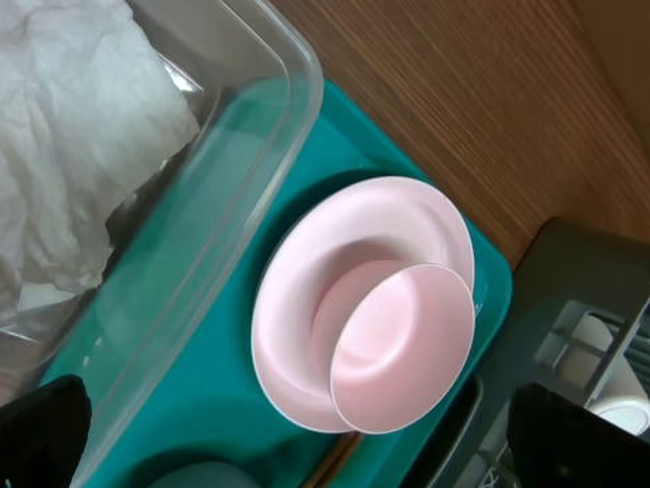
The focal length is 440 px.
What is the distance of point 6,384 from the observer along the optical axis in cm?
21.8

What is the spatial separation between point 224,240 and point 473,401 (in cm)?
30.5

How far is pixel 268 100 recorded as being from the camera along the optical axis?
0.184m

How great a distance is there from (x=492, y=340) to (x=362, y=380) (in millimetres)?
136

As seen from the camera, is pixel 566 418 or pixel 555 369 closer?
pixel 566 418

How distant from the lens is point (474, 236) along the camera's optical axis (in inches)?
13.91

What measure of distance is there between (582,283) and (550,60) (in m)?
0.185

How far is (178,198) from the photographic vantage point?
0.736ft

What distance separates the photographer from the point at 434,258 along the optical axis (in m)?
0.340

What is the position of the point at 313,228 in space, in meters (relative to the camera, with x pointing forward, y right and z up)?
(0.277, -0.008, 0.010)

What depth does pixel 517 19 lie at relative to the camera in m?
0.339

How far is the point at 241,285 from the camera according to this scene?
0.894ft

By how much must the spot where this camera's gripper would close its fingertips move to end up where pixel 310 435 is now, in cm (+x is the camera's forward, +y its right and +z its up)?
(23.7, -0.5, -11.1)

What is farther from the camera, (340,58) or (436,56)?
(436,56)

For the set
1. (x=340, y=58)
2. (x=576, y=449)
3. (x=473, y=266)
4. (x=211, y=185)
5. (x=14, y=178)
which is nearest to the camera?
(x=576, y=449)

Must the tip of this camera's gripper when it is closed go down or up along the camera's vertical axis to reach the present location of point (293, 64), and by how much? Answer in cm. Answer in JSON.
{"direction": "up", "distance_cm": 9.7}

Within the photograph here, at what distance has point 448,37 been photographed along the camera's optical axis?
31.1 centimetres

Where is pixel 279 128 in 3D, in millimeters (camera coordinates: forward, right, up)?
(164, -17, 43)

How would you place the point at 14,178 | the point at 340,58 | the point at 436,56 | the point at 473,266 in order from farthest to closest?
1. the point at 473,266
2. the point at 436,56
3. the point at 340,58
4. the point at 14,178

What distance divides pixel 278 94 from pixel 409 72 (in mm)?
162

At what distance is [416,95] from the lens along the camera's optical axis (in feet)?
1.014

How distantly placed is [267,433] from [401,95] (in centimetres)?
25.4

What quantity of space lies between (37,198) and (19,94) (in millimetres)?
42

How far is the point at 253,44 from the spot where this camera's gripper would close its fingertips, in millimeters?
124

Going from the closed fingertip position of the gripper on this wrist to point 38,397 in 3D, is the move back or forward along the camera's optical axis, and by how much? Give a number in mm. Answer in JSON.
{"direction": "back", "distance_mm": 19}

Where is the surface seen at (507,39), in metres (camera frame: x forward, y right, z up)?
(0.339, 0.137, 0.154)

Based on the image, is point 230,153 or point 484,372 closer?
point 230,153
